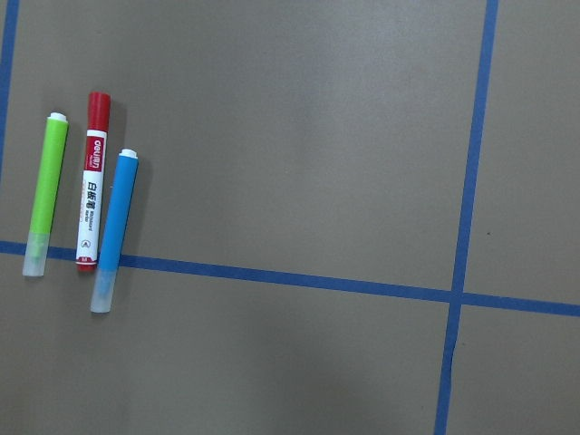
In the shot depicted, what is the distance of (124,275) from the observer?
348 millimetres

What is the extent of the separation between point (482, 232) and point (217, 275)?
0.227m

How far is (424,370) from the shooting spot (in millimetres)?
353

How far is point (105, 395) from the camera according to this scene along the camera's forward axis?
34.8cm

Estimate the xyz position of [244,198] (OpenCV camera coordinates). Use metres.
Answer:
(-0.039, -0.014, 0.350)

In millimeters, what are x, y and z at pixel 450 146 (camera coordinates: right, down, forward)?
(135, -59, 353)

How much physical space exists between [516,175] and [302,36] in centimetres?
21.5

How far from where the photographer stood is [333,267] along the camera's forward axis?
352mm

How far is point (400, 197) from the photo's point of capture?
35.2 centimetres

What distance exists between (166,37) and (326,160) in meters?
0.169

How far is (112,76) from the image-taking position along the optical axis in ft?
1.141

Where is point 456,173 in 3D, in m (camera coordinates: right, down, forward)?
(0.140, -0.036, 0.353)

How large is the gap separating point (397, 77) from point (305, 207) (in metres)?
0.134

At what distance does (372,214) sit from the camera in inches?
13.85

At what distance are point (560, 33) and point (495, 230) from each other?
177mm

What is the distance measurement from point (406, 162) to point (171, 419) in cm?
29.2

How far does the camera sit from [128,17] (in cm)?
34.7

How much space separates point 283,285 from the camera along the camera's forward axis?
35.1 cm
